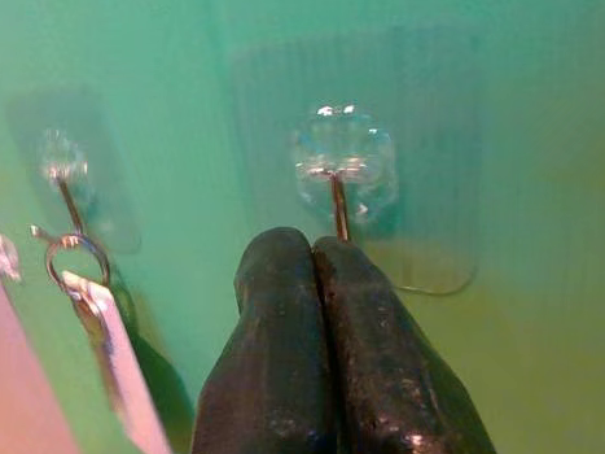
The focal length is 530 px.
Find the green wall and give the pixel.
[560, 192]
